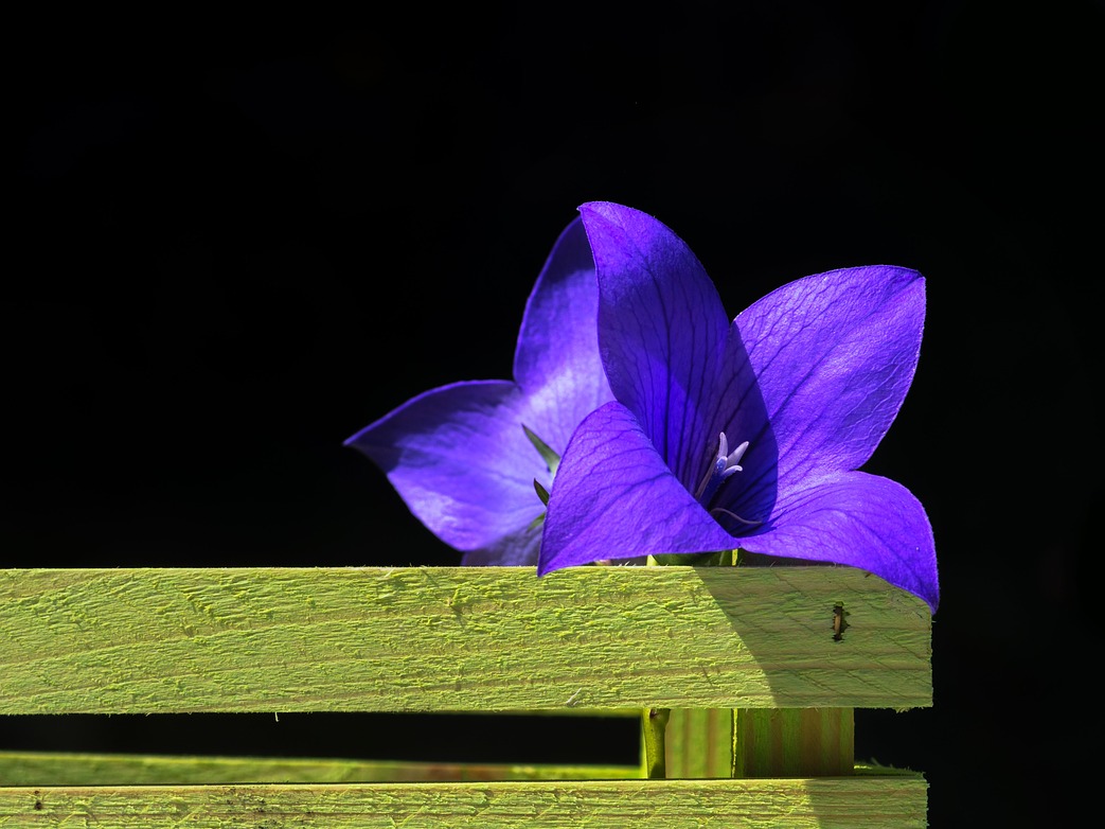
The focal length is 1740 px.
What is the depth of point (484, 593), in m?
0.276
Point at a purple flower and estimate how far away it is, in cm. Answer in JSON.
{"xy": [740, 416], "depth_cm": 29.0}
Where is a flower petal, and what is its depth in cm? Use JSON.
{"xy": [658, 333], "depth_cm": 27.6}
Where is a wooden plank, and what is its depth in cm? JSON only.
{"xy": [794, 743], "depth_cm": 28.8}
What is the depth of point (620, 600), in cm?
27.6
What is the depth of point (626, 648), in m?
0.276
